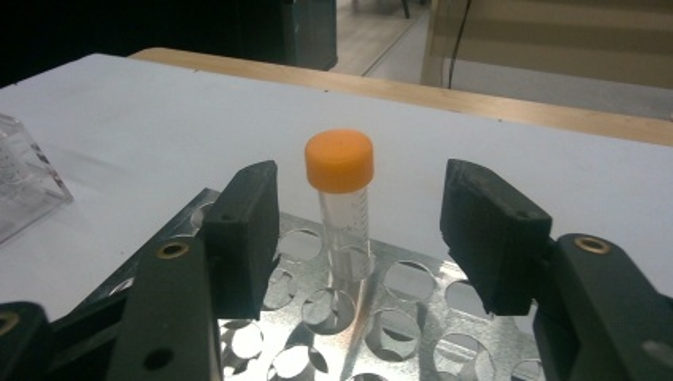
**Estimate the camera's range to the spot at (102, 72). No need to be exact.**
19 in

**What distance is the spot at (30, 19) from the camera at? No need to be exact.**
32 in

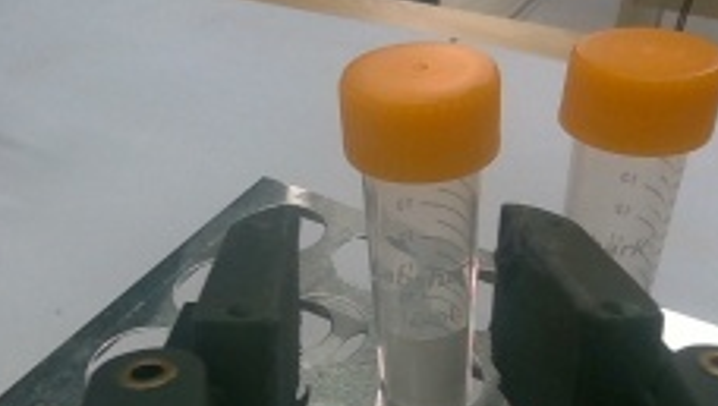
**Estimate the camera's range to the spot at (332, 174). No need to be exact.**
12 in

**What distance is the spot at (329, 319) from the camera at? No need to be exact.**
5 in

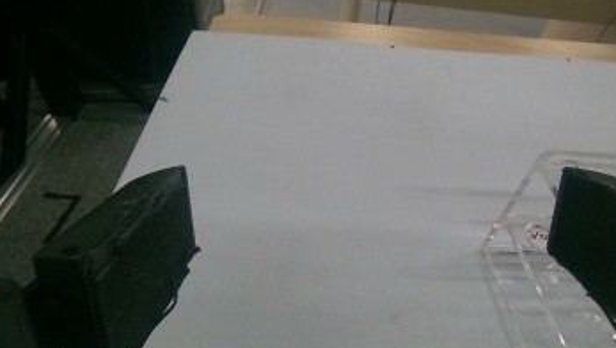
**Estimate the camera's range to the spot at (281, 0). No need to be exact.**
94 in

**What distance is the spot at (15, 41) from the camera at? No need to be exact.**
42 in

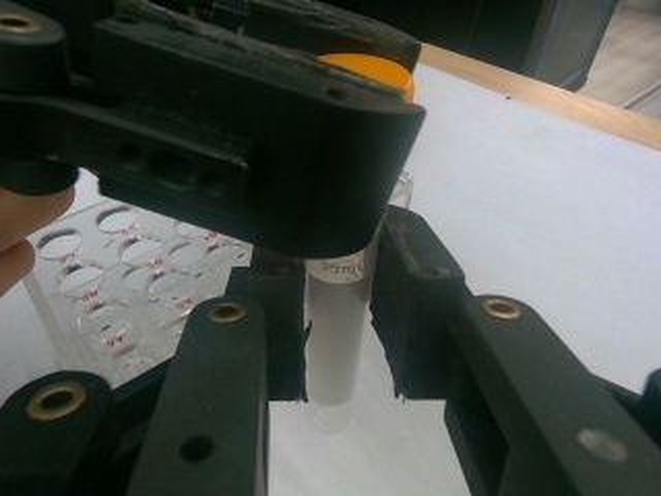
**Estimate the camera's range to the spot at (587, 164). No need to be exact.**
14 in

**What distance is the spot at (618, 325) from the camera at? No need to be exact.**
9 in

